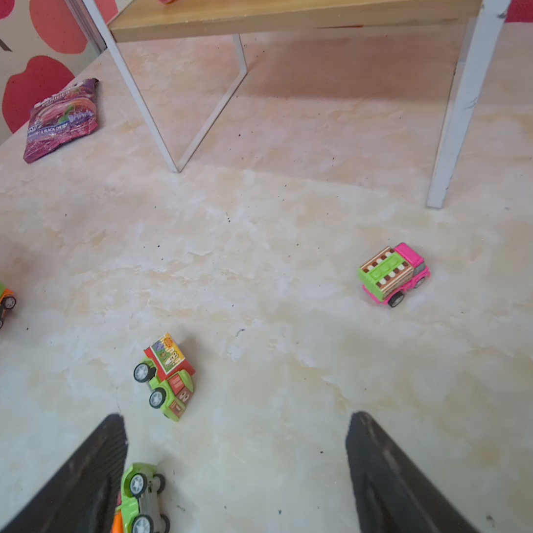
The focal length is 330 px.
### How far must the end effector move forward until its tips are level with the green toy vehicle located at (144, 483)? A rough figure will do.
about 60 millimetres

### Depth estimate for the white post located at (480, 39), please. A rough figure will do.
about 172 millimetres

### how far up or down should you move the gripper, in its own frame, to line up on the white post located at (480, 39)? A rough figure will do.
99 millimetres up

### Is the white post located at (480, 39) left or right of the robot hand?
right

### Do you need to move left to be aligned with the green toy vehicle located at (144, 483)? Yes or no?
yes

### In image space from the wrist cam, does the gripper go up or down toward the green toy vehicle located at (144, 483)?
down

